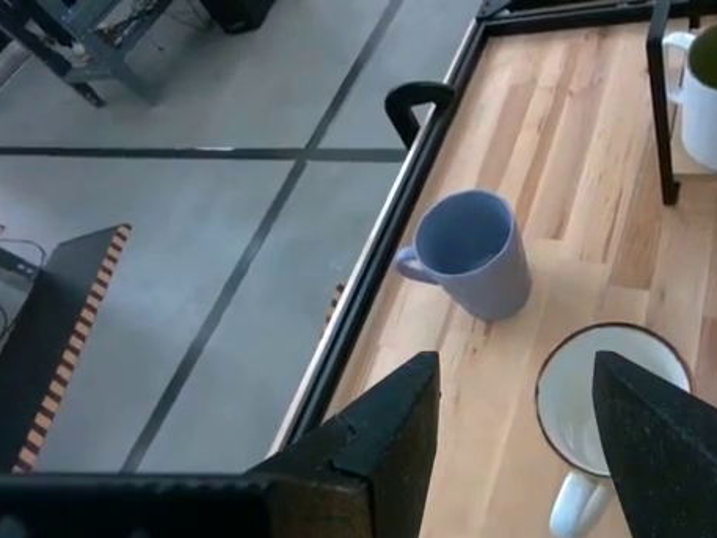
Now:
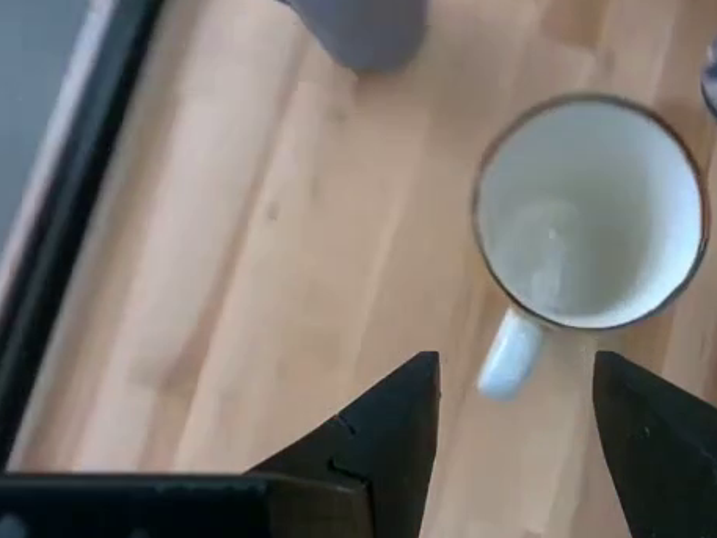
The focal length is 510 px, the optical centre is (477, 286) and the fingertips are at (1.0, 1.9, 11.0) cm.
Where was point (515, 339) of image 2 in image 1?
[572, 489]
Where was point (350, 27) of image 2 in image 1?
[479, 293]
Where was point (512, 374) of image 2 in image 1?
[571, 514]
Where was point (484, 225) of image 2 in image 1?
[542, 409]
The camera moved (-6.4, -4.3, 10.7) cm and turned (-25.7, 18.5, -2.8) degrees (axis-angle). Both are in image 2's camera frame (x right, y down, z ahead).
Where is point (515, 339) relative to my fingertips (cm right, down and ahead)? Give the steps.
Same point in image 1: (572, 489)
Lens distortion: small
Without the rotation = (572, 489) rotated by (25.7, -18.5, 2.8) degrees = (398, 248)
Parallax in x = 398 − 515 = -117 px
Pixels from centre = 398 − 477 = -79 px
Depth = (focal length × move right − pixels from centre × move ahead) / parallax = (510 × (-6.4) − (-79) × 10.7) / (-117) = (-3264 − (-845.3)) / (-117) = -2418.7 / (-117) = 20.7 cm
Right of the camera = (x − centre x) × depth / focal length = (515 − 477) × 20.7 / 510 = 1.5 cm
Down from the camera = (y − centre y) × depth / focal length = (339 − 286) × 20.7 / 510 = 2.2 cm
Offset = (right, down, depth) − fingertips = (1.5, 2.2, 20.7) − (1.0, 1.9, 11.0) = (0.5, 0.3, 9.7) cm
Is that point where the fingertips would close? no
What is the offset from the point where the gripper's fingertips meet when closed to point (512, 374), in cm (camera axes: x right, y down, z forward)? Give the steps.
Same point in image 1: (571, 514)
Lens distortion: small
Without the rotation = (571, 514) rotated by (25.7, -18.5, 2.8) degrees = (396, 270)
Parallax in x = 396 − 512 = -116 px
Pixels from centre = 396 − 477 = -81 px
Depth = (focal length × move right − pixels from centre × move ahead) / parallax = (510 × (-6.4) − (-81) × 10.7) / (-116) = (-3264 − (-866.7)) / (-116) = -2397.3 / (-116) = 20.7 cm
Right of the camera = (x − centre x) × depth / focal length = (512 − 477) × 20.7 / 510 = 1.4 cm
Down from the camera = (y − centre y) × depth / focal length = (374 − 286) × 20.7 / 510 = 3.6 cm
Offset = (right, down, depth) − fingertips = (1.4, 3.6, 20.7) − (1.0, 1.9, 11.0) = (0.4, 1.7, 9.7) cm
Is that point where the fingertips would close? no
